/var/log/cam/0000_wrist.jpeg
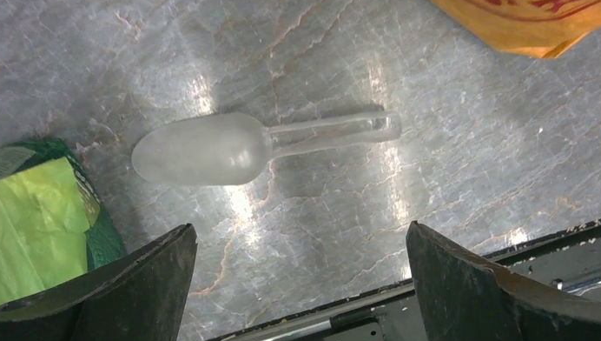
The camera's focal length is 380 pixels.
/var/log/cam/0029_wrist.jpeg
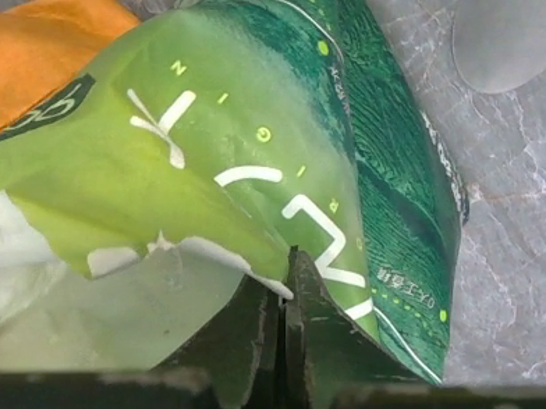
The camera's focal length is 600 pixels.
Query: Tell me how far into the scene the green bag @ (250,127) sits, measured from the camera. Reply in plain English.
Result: The depth of the green bag @ (250,127) is 14.4 centimeters.
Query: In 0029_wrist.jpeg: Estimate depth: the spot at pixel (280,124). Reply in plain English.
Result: The scene depth at the spot at pixel (280,124) is 14.9 centimeters.
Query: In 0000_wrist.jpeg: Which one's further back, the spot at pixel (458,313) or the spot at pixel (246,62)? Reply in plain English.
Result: Of the pair the spot at pixel (458,313) and the spot at pixel (246,62), the one farther out is the spot at pixel (246,62).
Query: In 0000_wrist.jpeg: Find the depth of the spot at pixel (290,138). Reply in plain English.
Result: In camera coordinates, the spot at pixel (290,138) has a depth of 34.0 centimeters.
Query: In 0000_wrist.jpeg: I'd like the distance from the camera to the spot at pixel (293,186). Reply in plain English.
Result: The spot at pixel (293,186) is at a depth of 35.4 centimeters.
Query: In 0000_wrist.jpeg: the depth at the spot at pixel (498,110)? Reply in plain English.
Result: The spot at pixel (498,110) lies at roughly 35.7 centimeters from the camera.
